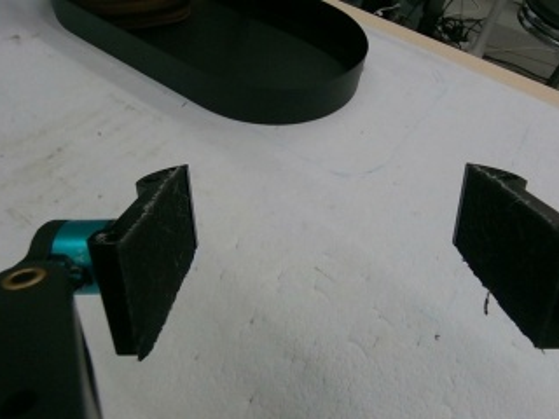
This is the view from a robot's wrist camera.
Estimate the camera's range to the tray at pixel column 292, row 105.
25.3 centimeters
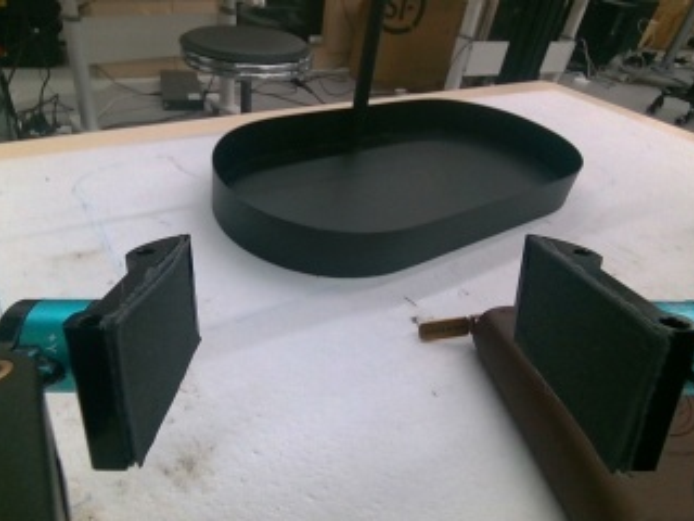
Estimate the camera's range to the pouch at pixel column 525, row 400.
19.0 centimeters
